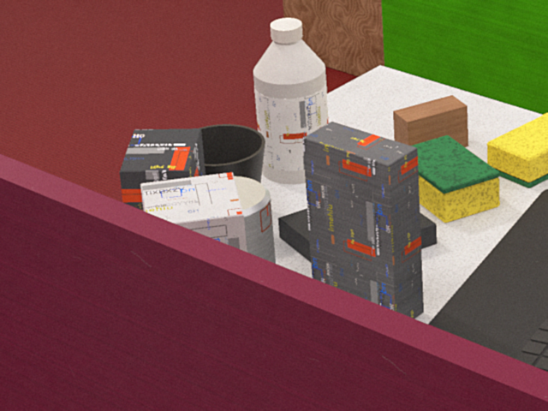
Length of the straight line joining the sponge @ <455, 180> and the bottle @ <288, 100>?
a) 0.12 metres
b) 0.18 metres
b

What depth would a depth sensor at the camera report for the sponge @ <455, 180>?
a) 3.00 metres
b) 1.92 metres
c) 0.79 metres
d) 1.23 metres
b

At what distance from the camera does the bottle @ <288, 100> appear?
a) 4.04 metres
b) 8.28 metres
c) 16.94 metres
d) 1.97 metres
d

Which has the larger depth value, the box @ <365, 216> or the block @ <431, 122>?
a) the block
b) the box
a

